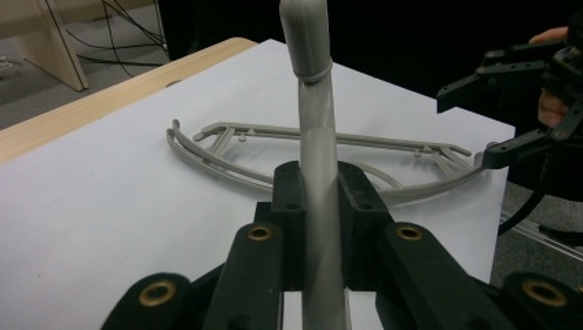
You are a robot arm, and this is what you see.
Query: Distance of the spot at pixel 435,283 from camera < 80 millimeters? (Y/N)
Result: Y.
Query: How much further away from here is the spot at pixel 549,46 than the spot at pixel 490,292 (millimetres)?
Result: The gap is 192 millimeters.
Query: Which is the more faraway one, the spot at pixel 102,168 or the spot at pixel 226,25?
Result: The spot at pixel 226,25 is further.
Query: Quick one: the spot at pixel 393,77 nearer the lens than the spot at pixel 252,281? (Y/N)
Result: N.
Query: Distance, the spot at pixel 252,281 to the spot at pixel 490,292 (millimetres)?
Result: I get 50 millimeters.
